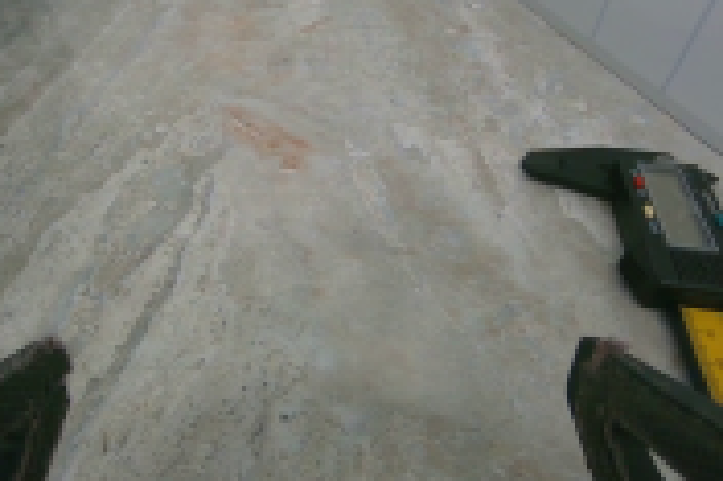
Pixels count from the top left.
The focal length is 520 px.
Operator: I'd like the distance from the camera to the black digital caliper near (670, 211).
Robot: 0.174 m.
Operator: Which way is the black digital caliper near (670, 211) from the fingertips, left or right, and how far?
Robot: Right 0.121 m.
